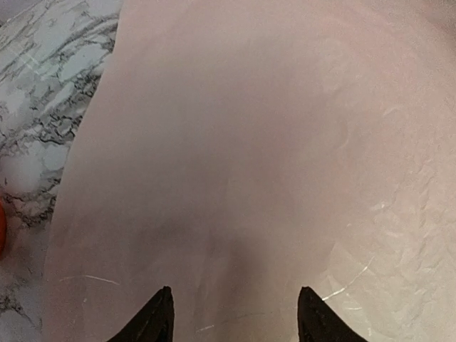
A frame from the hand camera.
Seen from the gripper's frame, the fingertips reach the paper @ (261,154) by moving 2 cm to the right, 4 cm up and 8 cm forward.
